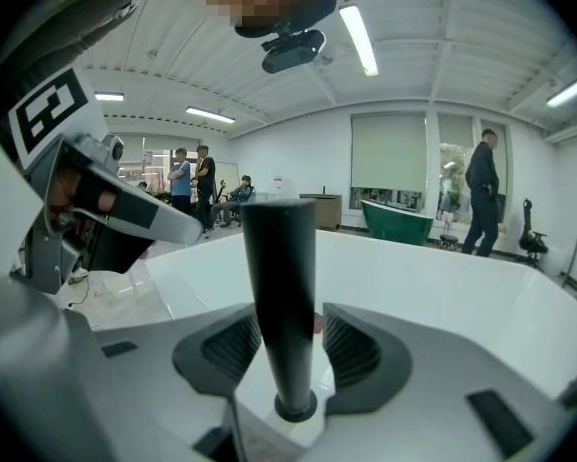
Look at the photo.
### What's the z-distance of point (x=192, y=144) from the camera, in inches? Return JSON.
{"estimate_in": 139.0}

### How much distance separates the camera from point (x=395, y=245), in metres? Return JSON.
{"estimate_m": 0.531}

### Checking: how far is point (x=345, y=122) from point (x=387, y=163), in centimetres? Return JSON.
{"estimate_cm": 120.2}

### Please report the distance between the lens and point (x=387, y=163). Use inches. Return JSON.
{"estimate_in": 94.4}

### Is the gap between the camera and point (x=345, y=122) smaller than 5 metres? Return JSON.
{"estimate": true}

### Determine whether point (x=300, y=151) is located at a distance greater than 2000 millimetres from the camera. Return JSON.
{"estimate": true}

